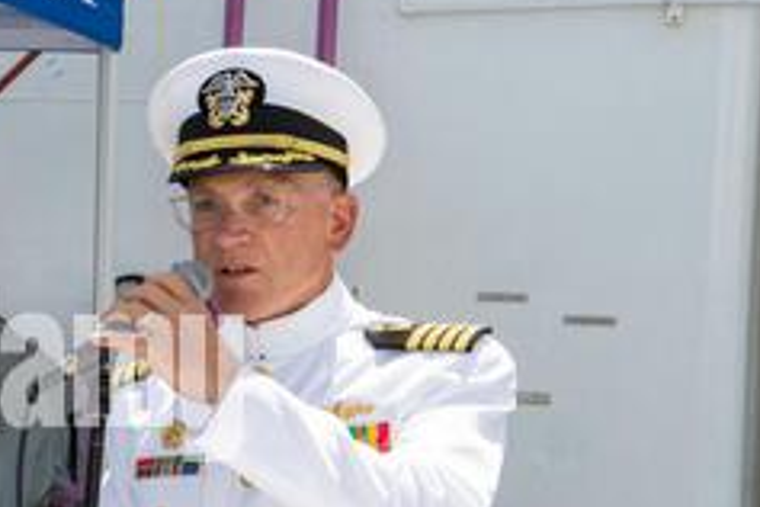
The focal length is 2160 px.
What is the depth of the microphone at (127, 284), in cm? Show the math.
Edges: (64, 367), (202, 266)
Real size across the view ≈ 18.9 cm
Size in the image = √((202 − 64)² + (367 − 266)²) = 171 px
Distance = focal length × real size ÷ size in the image = 2160 × 18.9 ÷ 171 = 238.7 cm
